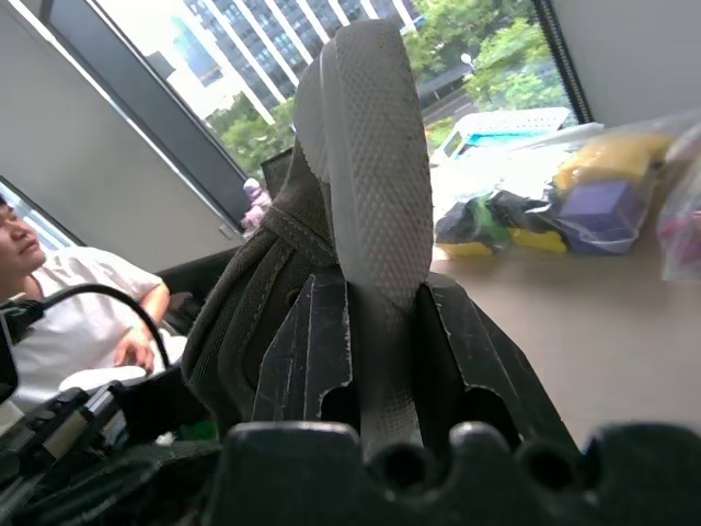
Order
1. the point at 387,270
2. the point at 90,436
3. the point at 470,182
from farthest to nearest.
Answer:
1. the point at 470,182
2. the point at 90,436
3. the point at 387,270

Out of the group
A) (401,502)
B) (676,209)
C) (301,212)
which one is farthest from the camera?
(676,209)

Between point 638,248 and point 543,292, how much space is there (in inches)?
3.43

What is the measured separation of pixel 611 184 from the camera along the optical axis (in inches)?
15.53

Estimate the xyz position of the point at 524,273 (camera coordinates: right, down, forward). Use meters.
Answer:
(0.183, 0.011, 0.445)

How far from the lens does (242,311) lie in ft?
0.385

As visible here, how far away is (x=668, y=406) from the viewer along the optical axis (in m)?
0.276

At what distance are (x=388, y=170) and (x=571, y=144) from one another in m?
0.478

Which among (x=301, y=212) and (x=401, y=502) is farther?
(x=301, y=212)

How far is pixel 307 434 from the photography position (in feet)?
0.174

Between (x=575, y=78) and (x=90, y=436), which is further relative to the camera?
(x=575, y=78)

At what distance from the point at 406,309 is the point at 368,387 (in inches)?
0.65

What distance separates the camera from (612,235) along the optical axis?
1.257 feet

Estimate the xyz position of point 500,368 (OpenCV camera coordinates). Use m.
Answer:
(0.022, 0.015, 0.063)

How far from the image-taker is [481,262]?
500mm

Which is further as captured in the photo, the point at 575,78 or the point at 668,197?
the point at 575,78

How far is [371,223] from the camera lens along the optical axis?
75 mm

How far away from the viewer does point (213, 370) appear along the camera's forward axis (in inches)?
4.88

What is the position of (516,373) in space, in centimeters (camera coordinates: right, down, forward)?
(2.5, 1.6, 6.3)

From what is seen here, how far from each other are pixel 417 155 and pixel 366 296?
1.05 inches

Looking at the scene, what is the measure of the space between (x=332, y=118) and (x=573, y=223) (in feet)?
1.262

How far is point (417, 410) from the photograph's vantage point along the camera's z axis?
0.266 feet

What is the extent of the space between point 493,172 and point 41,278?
994 mm
